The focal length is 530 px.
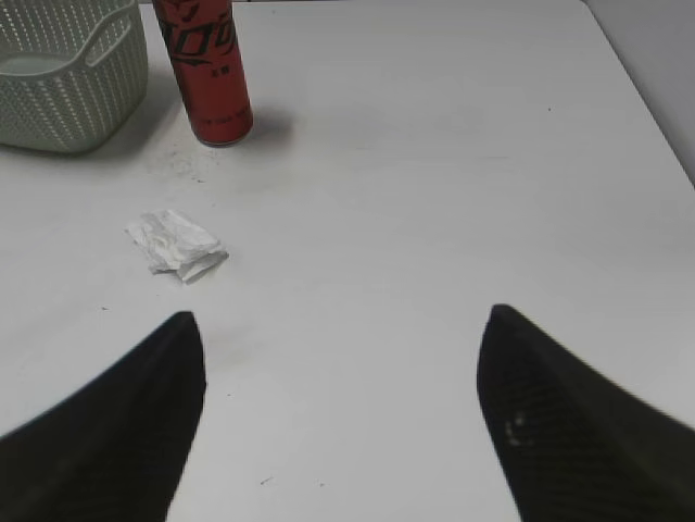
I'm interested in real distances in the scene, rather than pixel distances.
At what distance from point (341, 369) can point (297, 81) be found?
0.299 meters

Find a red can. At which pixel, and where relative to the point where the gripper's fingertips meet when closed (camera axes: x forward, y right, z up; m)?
[204, 67], offset (0.279, -0.107, 0.155)

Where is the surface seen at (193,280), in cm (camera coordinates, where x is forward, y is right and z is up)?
(37.3, -10.9, -2.7)

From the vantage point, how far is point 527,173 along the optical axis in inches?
16.87

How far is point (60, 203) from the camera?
0.420 meters

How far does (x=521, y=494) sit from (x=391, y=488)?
20.4 centimetres

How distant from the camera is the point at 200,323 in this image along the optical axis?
0.351 m

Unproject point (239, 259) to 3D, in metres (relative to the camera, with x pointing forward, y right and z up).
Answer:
(0.383, -0.079, -0.013)

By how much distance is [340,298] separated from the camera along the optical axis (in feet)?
1.183

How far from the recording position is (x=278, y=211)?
0.410 meters

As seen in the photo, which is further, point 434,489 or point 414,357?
point 414,357

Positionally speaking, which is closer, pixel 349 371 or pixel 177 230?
pixel 349 371

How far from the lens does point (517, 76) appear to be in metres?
0.507

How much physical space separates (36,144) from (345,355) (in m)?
0.315

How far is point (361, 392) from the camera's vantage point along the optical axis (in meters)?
0.320

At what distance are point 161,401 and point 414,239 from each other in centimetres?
30.7

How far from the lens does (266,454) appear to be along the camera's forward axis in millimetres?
299

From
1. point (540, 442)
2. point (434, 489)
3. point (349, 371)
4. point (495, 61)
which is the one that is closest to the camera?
point (540, 442)
